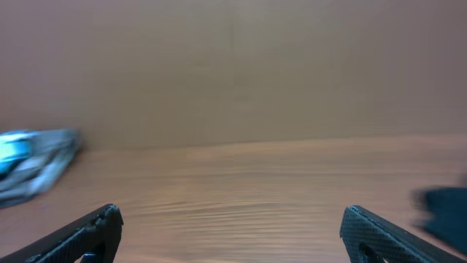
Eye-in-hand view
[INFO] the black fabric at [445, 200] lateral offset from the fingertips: 12.3 inches to the right
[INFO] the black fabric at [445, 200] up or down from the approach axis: down
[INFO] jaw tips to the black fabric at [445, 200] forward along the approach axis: 7.9 inches
